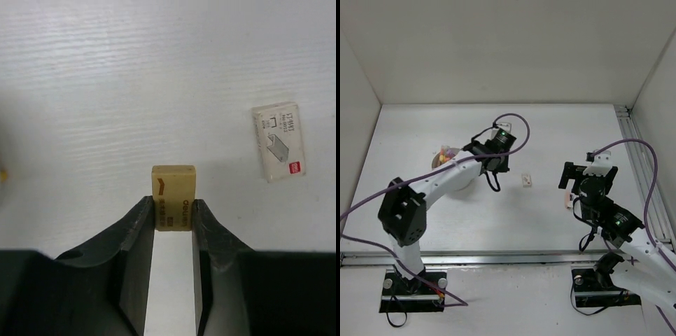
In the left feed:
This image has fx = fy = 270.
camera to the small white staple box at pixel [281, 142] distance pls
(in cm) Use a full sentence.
Judging by eye, the small white staple box at pixel [281, 142] is 20.0 centimeters from the camera.
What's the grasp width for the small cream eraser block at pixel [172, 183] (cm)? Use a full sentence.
The breadth of the small cream eraser block at pixel [172, 183] is about 2.1 centimeters.
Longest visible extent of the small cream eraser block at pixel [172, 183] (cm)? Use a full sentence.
Taking its longest dimension, the small cream eraser block at pixel [172, 183] measures about 3.5 centimeters.
